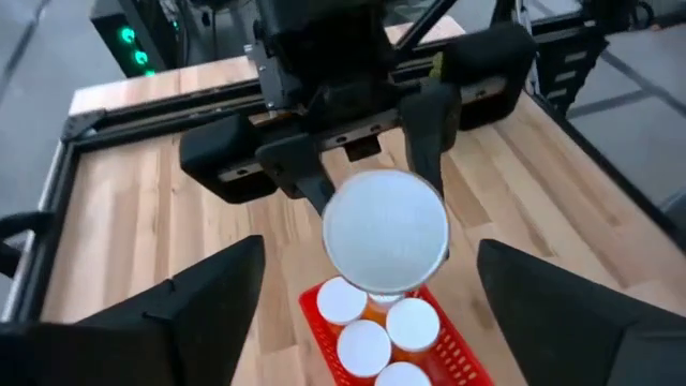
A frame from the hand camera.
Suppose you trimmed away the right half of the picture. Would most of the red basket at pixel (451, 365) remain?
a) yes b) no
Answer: b
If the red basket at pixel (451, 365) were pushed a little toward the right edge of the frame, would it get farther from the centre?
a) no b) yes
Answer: b
